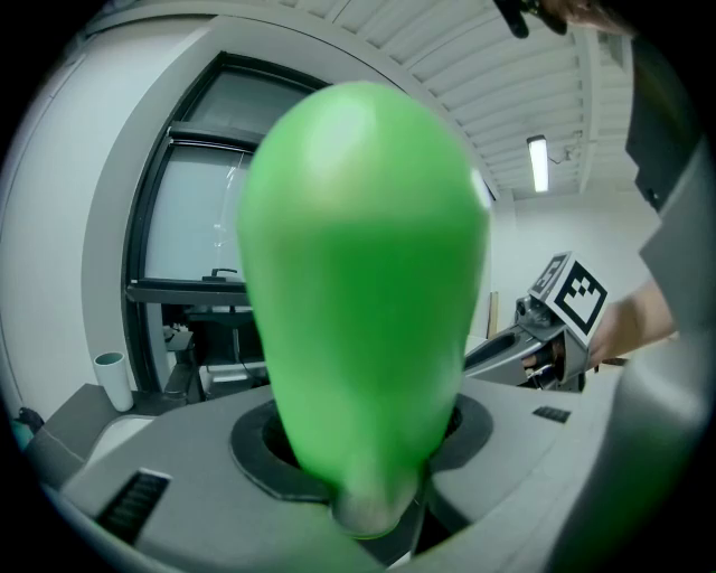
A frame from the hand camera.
**Question:** Judging from the image, how far is pixel (x=478, y=320) from pixel (x=416, y=392)?
A. 5975 millimetres
B. 1430 millimetres
C. 2923 millimetres
D. 700 millimetres
**Answer:** C

**Question:** I'm trying to figure out if pixel (x=478, y=320) or pixel (x=416, y=392) is closer to the camera. Which?
A. pixel (x=478, y=320)
B. pixel (x=416, y=392)
**Answer:** B

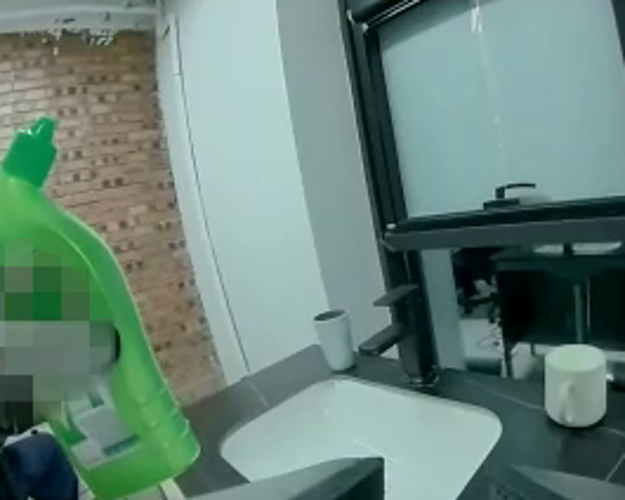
**Question:** Judging from the image, how far is pixel (x=220, y=373) from pixel (x=199, y=310)?
A. 626 millimetres
B. 431 millimetres
**Answer:** B

**Question:** I'm trying to figure out if pixel (x=137, y=112) or pixel (x=557, y=383) is closer to the camera. Which?
A. pixel (x=557, y=383)
B. pixel (x=137, y=112)
**Answer:** A

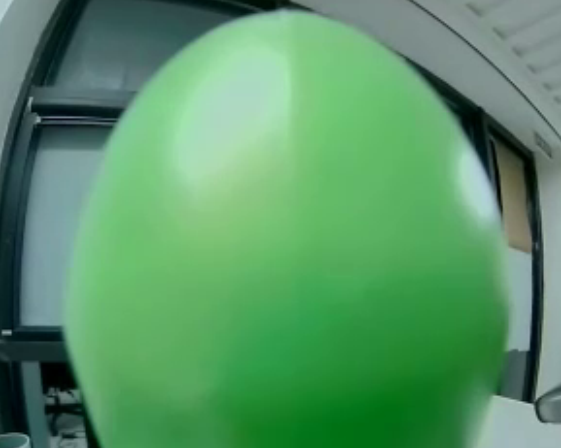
**Question:** Judging from the image, how far is pixel (x=127, y=76) from pixel (x=521, y=128)?
A. 1299 millimetres
B. 2755 millimetres
**Answer:** B

**Question:** I'm trying to figure out if pixel (x=107, y=113) or pixel (x=521, y=128) is closer to the camera. Which?
A. pixel (x=521, y=128)
B. pixel (x=107, y=113)
**Answer:** B

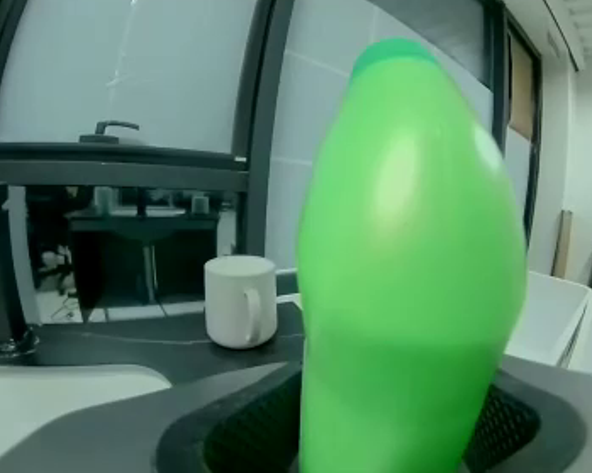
**Question:** Judging from the image, how far is pixel (x=248, y=112) from pixel (x=533, y=211)?
A. 4813 millimetres
B. 2585 millimetres
**Answer:** B

**Question:** I'm trying to figure out if pixel (x=238, y=219) or pixel (x=533, y=211) is closer to the camera. Which?
A. pixel (x=238, y=219)
B. pixel (x=533, y=211)
**Answer:** A

